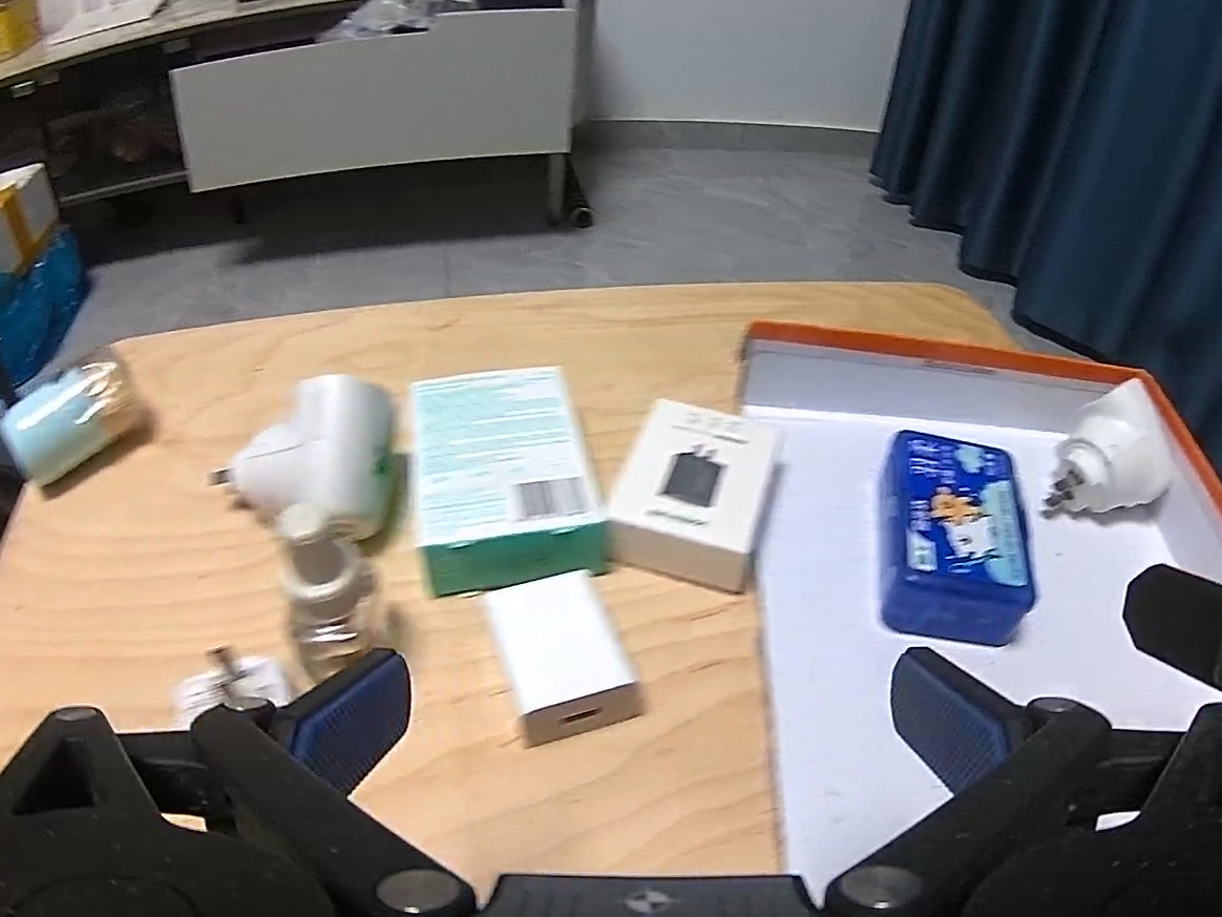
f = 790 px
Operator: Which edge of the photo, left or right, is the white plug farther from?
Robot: left
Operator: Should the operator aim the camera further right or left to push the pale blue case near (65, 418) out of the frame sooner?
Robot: right
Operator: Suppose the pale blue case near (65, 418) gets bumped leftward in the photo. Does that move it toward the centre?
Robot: no
